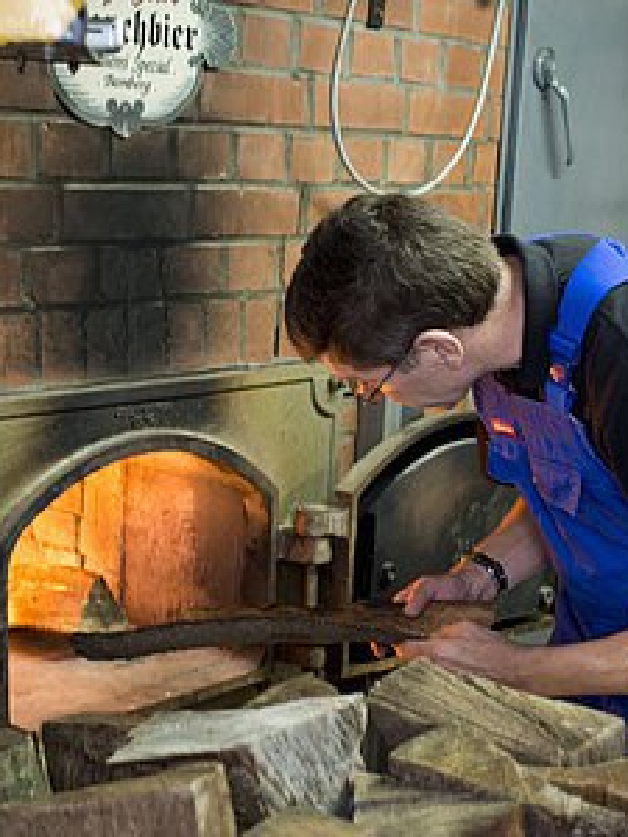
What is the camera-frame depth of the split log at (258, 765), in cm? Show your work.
Edges: (106, 764), (363, 738)
Physical span parallel to the image plane: about 27.4 cm
Apparent span = sqrt((363 - 106)^2 + (764 - 738)^2) = 258 px
Focal length: about 1560 px
Depth = focal length * physical span / apparent span = 1560 * 27.4 / 258 = 165.7 cm
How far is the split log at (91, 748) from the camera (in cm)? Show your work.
Edges: (44, 722), (142, 721)
Physical span parallel to the image plane: about 11.7 cm
Apparent span = sqrt((142 - 44)^2 + (722 - 721)^2) = 98 px
Depth = focal length * physical span / apparent span = 1560 * 11.7 / 98 = 186.2 cm
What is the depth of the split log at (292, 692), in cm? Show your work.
Edges: (246, 704), (338, 690)
Physical span parallel to the image plane: about 12.2 cm
Apparent span = sqrt((338 - 246)^2 + (704 - 690)^2) = 93 px
Depth = focal length * physical span / apparent span = 1560 * 12.2 / 93 = 204.6 cm
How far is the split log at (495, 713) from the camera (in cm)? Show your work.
Edges: (368, 723), (624, 723)
Physical span parallel to the image plane: about 29.4 cm
Apparent span = 624 - 368 = 256 px
Depth = focal length * physical span / apparent span = 1560 * 29.4 / 256 = 179.2 cm
